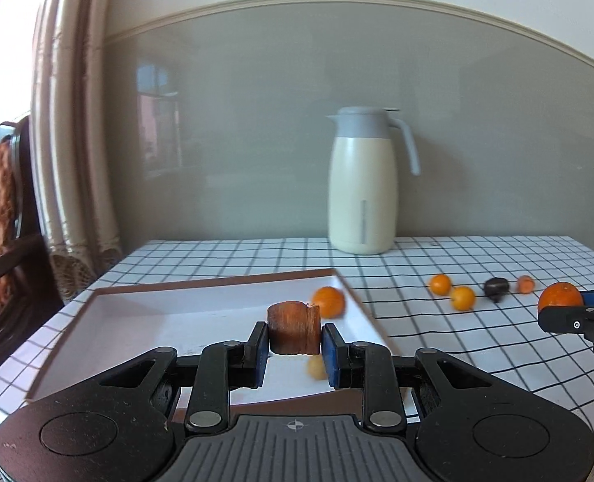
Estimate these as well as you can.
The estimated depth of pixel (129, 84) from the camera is 23.8 in.
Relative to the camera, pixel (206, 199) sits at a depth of 26.9 in.
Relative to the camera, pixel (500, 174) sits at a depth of 24.3 in.
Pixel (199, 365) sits 3.2 in from the camera.
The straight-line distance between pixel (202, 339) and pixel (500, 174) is 28.6 in.
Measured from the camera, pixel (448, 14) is 20.1 in away.
